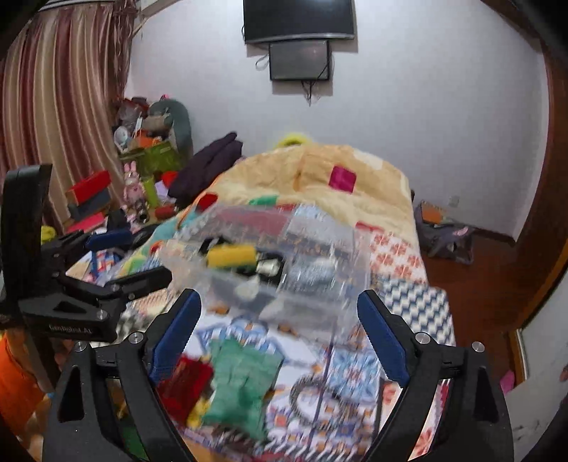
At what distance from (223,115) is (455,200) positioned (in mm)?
1934

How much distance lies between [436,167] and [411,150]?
0.239 meters

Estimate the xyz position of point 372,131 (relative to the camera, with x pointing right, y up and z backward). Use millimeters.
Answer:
(637, 695, -1251)

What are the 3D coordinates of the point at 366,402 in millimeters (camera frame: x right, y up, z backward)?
(97, -182, -174)

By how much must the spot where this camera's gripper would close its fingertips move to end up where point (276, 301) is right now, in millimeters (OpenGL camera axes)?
(-3, -33, -96)

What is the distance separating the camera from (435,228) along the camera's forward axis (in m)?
1.088

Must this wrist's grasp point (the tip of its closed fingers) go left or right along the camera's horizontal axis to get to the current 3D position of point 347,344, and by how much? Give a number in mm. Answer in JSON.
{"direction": "right", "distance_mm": 85}

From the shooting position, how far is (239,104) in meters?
1.412

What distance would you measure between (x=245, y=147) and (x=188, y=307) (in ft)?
5.574

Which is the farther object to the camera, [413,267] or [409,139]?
[409,139]

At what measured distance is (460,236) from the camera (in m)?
0.974

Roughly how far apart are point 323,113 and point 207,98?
36.37 inches

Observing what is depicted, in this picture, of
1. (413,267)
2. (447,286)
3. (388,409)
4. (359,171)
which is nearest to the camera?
(388,409)

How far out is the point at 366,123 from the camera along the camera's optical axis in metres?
1.234

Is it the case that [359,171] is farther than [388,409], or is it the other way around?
[359,171]

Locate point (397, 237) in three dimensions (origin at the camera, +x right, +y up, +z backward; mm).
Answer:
(307, -5, -506)

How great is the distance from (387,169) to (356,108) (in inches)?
30.71

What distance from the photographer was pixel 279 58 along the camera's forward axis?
1.073 metres

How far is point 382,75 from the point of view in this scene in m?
0.997

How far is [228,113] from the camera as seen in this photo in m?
1.480

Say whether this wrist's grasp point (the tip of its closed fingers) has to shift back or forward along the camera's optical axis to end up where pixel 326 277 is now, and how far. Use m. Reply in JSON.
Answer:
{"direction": "forward", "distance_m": 0.114}

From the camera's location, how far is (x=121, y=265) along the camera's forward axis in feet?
1.859

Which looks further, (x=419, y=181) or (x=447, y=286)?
(x=419, y=181)

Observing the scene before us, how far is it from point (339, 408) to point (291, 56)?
5.181ft

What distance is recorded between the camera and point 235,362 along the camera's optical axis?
18.7 cm

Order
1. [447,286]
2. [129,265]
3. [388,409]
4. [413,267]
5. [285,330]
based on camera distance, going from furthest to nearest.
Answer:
1. [447,286]
2. [129,265]
3. [413,267]
4. [285,330]
5. [388,409]

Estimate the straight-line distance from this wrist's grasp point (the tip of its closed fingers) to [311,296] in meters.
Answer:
0.117
